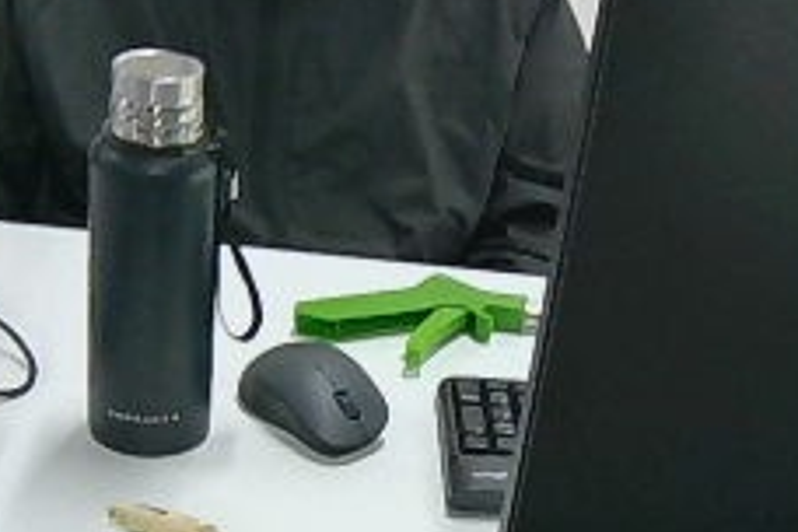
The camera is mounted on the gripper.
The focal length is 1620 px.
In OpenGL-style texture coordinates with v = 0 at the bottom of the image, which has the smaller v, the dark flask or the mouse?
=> the mouse
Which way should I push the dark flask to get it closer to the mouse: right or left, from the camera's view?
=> right
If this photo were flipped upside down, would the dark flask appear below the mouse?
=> yes
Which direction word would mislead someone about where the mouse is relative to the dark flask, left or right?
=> left
